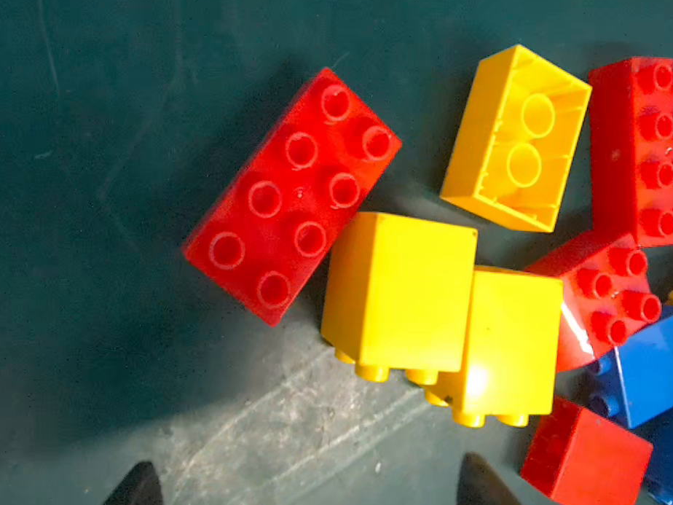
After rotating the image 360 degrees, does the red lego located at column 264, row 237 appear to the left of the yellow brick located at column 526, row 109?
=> yes
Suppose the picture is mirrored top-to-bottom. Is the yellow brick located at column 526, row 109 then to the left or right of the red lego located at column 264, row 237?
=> right
